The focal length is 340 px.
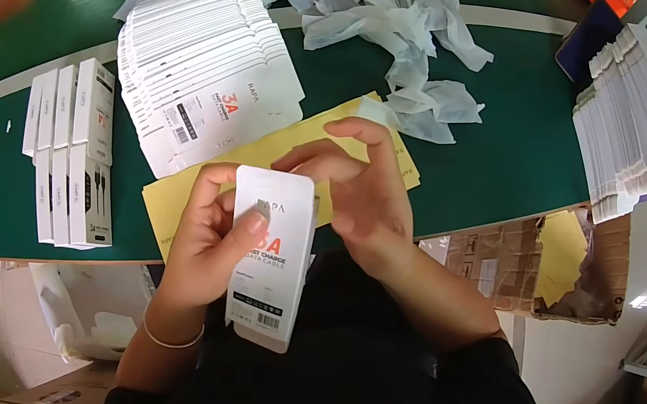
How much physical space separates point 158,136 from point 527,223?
0.790 metres

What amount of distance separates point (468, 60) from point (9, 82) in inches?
29.10

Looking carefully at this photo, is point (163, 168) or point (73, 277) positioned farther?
point (73, 277)

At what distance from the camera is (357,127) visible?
0.227 m

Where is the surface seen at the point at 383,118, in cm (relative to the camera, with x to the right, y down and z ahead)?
(7.3, -9.6, 38.7)

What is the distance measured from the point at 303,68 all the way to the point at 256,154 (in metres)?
0.132

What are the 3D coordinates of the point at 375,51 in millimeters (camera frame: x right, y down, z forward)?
(78, -198, 420)

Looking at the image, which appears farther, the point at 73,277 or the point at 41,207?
the point at 73,277

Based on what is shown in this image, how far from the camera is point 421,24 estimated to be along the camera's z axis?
36.6 cm

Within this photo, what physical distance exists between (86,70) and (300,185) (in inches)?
13.15

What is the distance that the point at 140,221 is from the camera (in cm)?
38.2

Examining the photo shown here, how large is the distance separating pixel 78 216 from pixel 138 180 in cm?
9.1

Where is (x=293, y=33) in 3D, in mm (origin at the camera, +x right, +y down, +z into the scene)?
(-32, -232, 426)

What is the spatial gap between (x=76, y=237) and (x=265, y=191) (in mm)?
241

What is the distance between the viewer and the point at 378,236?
0.226 metres

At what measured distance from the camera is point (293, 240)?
9.58 inches

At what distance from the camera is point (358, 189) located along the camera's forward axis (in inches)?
10.28

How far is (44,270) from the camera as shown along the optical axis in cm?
85.3

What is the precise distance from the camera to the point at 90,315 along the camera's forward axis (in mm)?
908

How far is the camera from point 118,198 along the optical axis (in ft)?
1.227
